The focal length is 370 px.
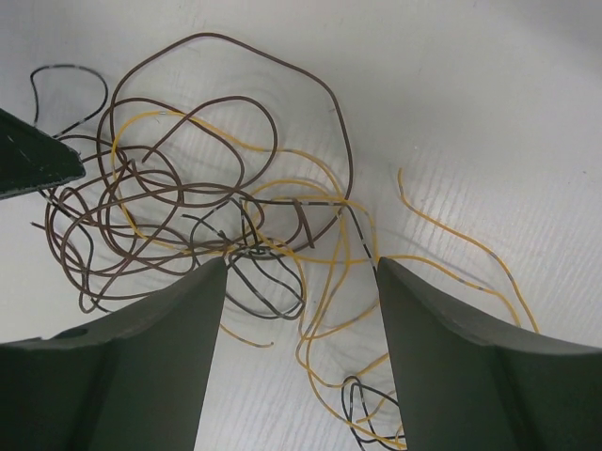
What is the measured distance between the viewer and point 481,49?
178 mm

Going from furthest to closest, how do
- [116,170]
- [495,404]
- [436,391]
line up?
[116,170] → [436,391] → [495,404]

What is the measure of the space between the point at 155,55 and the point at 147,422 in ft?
0.626

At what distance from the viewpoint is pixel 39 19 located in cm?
20.8

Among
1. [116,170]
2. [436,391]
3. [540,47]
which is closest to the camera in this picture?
[436,391]

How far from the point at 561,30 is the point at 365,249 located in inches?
5.50

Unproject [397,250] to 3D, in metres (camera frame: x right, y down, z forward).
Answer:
(0.051, 0.011, 0.198)

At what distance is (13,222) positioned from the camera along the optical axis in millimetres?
230

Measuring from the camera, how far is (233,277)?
0.214m

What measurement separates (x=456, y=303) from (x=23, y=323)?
0.889ft

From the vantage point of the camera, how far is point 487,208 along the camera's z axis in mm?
188

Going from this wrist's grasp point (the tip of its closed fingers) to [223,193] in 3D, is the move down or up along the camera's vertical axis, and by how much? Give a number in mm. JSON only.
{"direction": "up", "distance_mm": 39}

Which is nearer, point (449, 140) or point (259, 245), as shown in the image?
point (449, 140)

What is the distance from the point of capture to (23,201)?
0.228 metres

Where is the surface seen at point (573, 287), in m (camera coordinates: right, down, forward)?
(0.140, 0.030, 0.188)

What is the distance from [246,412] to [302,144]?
0.166 m

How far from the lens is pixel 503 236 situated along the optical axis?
0.189 metres

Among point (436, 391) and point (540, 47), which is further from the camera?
point (540, 47)

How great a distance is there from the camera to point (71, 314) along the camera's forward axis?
0.768ft

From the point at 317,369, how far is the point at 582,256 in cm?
15.3

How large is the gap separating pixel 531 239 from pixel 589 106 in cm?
6.8

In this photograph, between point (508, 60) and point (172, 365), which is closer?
point (172, 365)

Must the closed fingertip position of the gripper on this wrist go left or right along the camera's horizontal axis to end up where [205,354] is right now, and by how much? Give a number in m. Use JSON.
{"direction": "left", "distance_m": 0.031}

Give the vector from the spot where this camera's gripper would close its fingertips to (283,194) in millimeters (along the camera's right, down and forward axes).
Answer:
(-9, -37, 53)

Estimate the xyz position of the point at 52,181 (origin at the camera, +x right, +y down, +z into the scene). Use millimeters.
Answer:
(-100, -19, 145)

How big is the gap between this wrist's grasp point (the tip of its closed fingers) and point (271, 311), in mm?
73

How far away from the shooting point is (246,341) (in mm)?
218
